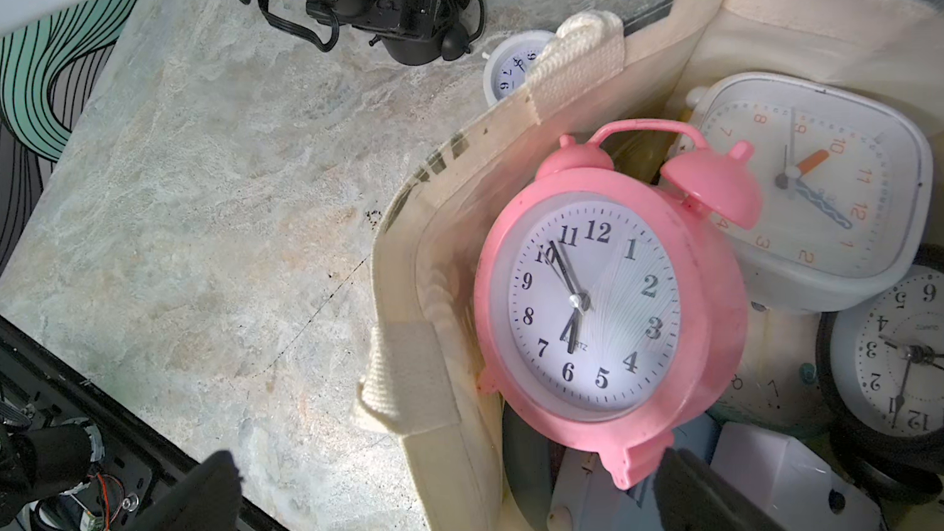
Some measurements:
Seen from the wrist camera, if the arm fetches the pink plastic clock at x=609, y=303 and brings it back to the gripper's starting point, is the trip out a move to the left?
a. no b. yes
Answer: a. no
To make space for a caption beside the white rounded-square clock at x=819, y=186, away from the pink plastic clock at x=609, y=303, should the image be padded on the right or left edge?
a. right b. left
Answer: a. right
